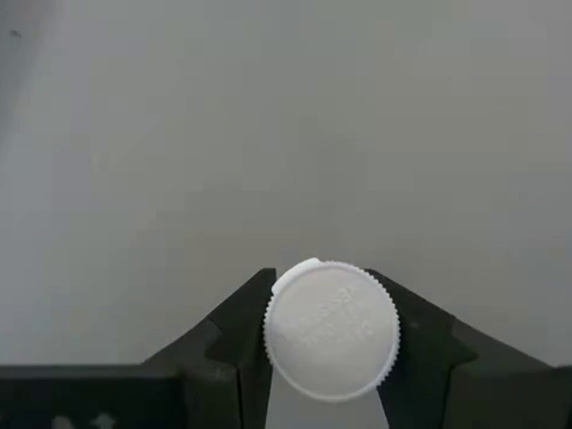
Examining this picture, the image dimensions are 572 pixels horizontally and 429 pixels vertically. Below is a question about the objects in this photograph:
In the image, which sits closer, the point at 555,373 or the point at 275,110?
the point at 555,373

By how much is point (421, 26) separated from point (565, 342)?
12.3 centimetres

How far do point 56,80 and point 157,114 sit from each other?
43mm

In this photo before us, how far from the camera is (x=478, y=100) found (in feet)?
0.47

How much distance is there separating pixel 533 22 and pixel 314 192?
0.11 m

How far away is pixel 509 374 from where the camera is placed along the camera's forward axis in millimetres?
46

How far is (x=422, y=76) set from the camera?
0.473 ft

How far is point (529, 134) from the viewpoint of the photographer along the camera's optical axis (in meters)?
0.14

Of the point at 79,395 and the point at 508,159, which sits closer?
the point at 79,395

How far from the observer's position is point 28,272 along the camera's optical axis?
13.5cm

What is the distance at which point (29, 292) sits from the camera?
0.13 meters

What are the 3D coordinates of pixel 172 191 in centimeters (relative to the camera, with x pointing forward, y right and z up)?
(13.9, -4.1, 0.8)

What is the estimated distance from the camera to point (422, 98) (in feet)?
0.47

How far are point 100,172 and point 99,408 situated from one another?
122 mm

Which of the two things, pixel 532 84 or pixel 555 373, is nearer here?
pixel 555 373

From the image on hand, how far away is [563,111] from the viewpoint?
14.1 cm

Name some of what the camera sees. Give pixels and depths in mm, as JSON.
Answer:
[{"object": "white-capped bottle", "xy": [330, 330], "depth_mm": 73}]

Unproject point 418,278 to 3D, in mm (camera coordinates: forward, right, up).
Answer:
(132, 45, -22)
